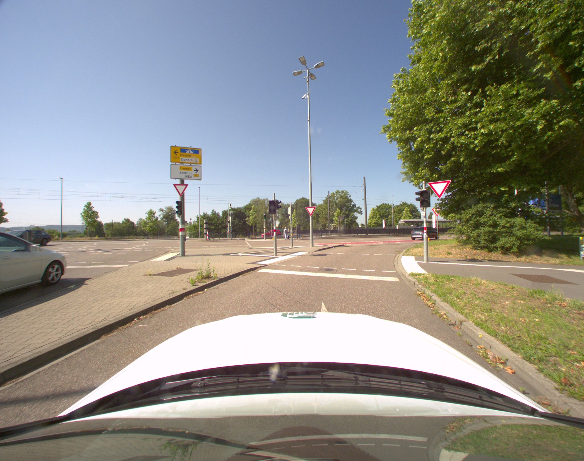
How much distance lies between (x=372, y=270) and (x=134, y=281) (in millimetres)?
7454

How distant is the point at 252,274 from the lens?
738 cm

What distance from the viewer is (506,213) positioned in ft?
36.5

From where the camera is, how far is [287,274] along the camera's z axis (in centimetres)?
727

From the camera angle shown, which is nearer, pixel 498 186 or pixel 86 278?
pixel 86 278

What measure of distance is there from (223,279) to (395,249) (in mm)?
12655

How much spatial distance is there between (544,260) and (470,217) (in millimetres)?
3475

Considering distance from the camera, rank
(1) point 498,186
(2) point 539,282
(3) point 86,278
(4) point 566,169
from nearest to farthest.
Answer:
(2) point 539,282
(3) point 86,278
(1) point 498,186
(4) point 566,169

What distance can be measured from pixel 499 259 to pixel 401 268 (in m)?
6.09

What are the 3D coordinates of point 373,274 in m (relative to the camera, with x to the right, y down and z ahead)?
(2.58, 1.48, 7.29)

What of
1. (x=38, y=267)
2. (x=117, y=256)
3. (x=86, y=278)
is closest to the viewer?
(x=38, y=267)

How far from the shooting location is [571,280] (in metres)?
5.88

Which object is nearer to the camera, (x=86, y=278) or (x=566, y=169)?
(x=86, y=278)

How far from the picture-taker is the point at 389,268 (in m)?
8.18

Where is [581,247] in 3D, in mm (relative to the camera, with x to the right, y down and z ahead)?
(12874, 796, 9862)

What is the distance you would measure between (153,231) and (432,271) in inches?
2207

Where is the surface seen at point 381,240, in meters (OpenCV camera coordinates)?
(9.33, 1.21, 23.99)

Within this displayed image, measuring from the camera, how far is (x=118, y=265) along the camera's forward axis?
30.9 ft

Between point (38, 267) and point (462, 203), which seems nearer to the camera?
point (38, 267)

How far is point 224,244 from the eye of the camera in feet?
65.7

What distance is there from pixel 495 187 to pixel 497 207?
3.52ft

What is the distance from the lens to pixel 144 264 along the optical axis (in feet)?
28.6

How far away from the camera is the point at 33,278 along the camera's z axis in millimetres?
5303
